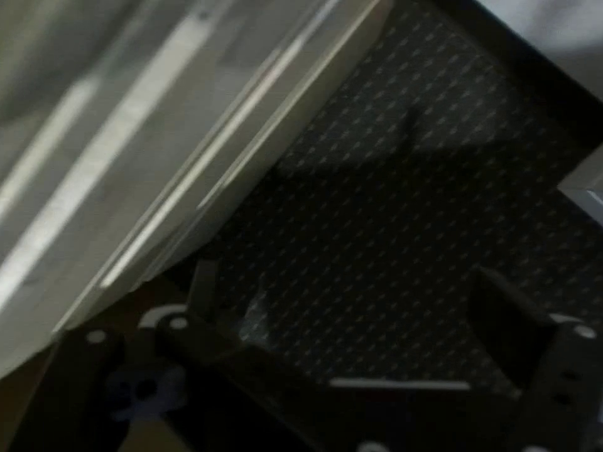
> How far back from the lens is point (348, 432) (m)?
0.073 m
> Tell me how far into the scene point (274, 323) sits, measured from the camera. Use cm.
85.3 cm
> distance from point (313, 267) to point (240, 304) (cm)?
15.4 cm
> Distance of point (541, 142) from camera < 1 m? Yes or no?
yes
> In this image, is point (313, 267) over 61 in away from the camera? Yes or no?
no
